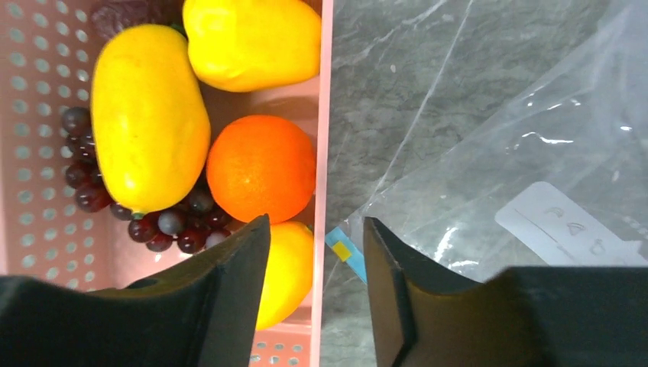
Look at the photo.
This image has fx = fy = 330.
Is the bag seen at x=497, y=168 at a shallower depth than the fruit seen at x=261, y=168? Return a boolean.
false
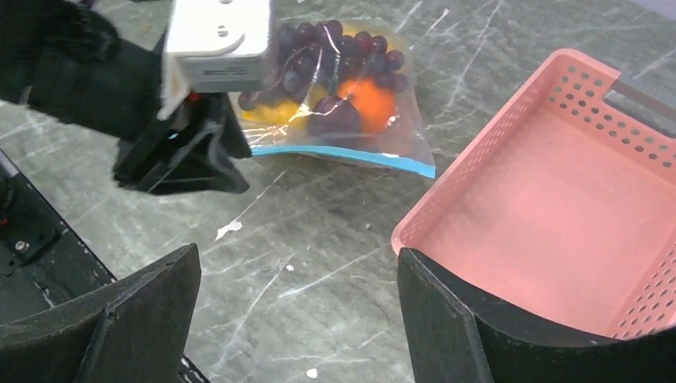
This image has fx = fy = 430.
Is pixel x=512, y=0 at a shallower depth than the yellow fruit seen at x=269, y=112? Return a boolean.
false
